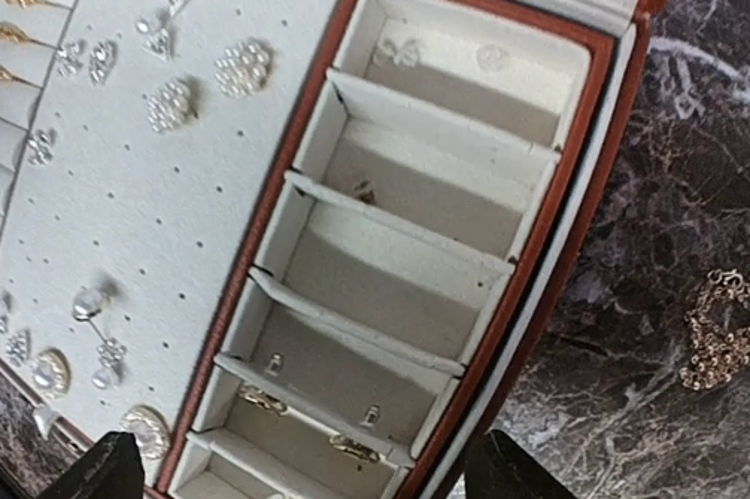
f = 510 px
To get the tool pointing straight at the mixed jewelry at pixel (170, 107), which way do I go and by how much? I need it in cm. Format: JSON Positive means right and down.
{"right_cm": -3.4, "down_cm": -5.5}
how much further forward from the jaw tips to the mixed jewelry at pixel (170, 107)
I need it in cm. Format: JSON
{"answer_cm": 6.2}
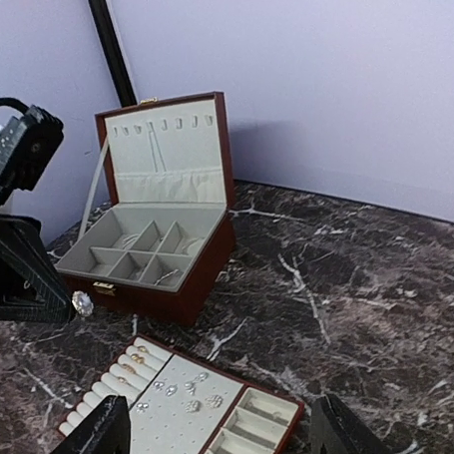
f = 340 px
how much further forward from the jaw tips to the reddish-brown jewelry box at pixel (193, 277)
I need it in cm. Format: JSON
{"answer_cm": 29.1}
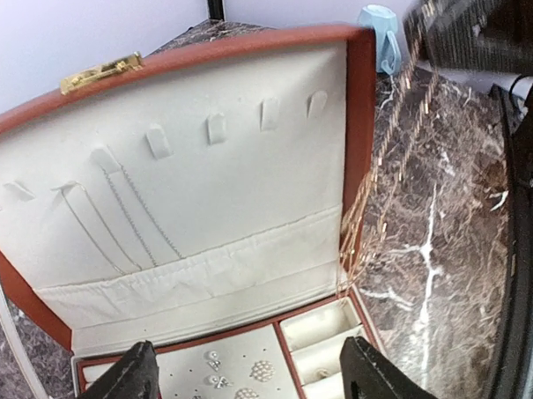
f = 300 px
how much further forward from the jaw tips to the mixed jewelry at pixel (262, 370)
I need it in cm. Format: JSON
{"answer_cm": 5.1}
